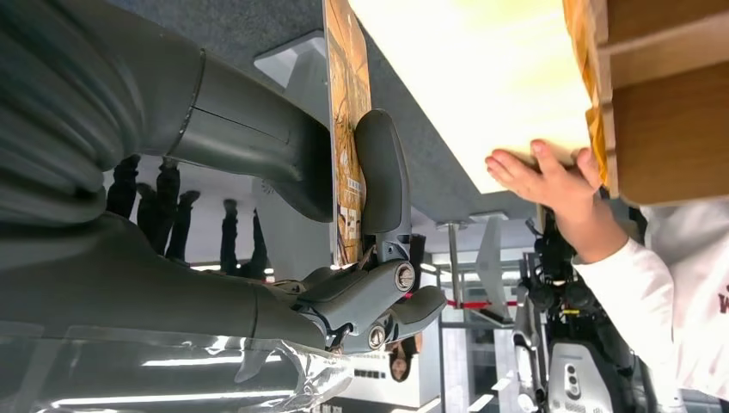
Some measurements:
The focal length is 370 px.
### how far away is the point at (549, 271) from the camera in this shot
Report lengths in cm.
170.3 centimetres

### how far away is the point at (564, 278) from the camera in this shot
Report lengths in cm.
165.4 centimetres

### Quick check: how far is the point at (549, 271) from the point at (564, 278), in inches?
2.7 inches

